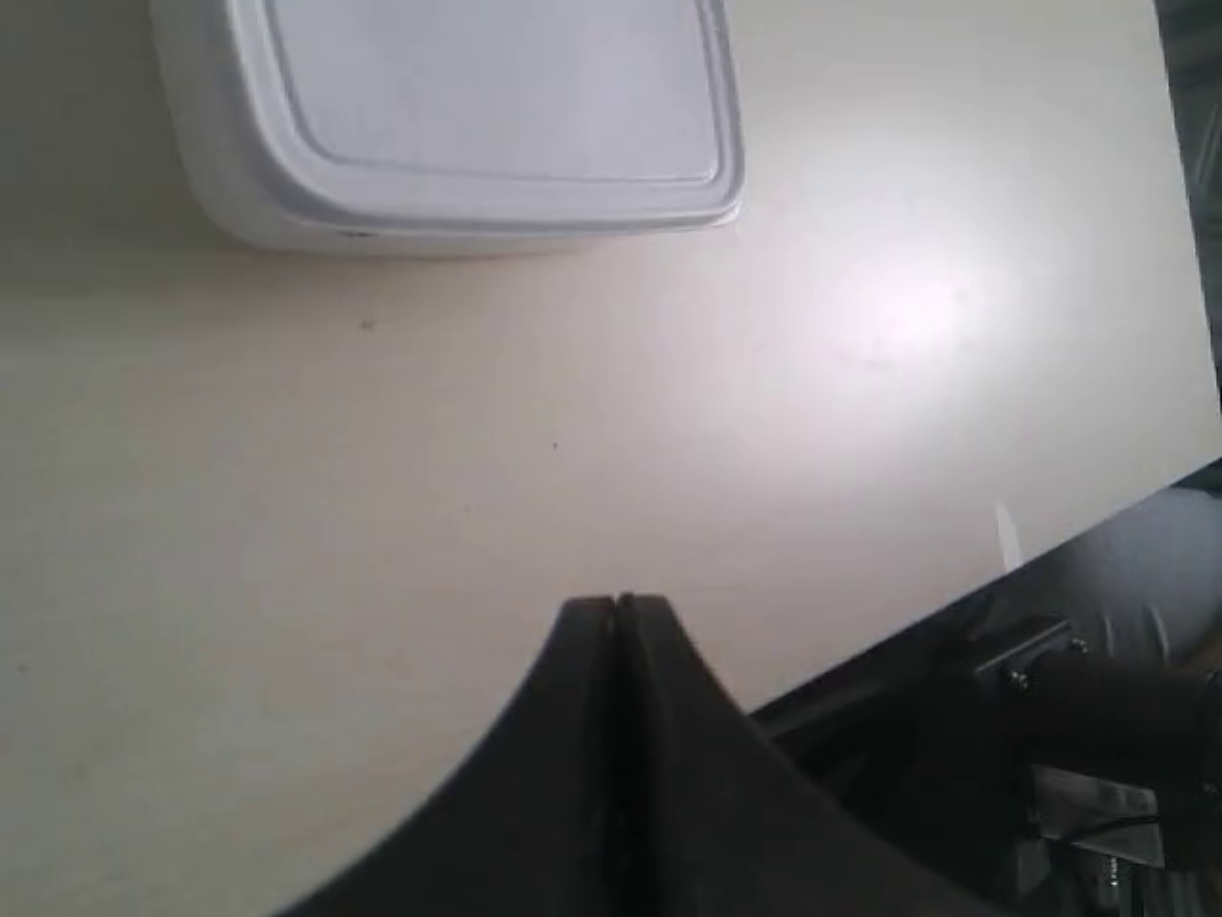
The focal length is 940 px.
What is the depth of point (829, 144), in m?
0.492
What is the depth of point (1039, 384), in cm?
61.4
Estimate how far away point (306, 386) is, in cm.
29.5
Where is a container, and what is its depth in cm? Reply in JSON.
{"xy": [461, 115], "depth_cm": 26.7}
